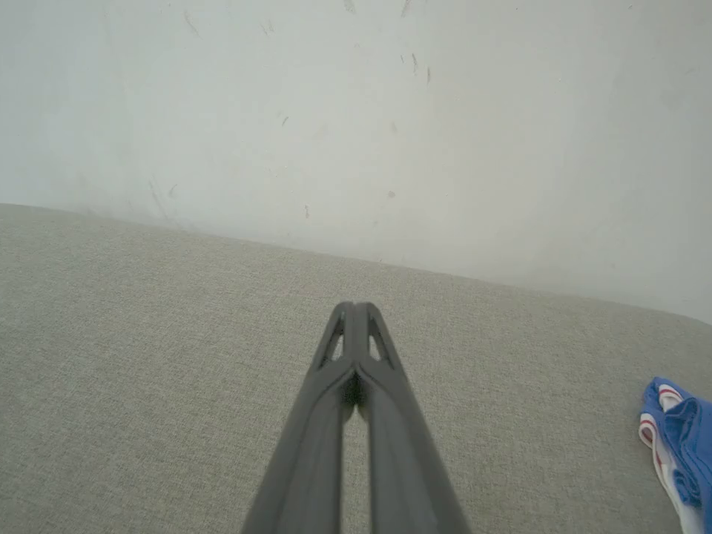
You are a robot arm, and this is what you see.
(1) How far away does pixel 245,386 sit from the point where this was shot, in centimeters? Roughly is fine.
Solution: Approximately 26cm.
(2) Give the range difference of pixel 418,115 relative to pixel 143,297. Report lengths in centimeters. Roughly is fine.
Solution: Approximately 12cm.
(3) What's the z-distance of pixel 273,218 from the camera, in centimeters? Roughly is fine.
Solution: Approximately 58cm.
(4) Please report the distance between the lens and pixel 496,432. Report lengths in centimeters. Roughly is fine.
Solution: Approximately 25cm.
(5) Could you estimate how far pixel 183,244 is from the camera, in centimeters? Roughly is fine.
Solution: Approximately 44cm.
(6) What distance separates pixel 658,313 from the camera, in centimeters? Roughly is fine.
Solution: Approximately 41cm.
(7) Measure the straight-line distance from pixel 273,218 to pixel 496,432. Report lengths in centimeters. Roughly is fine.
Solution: Approximately 45cm.
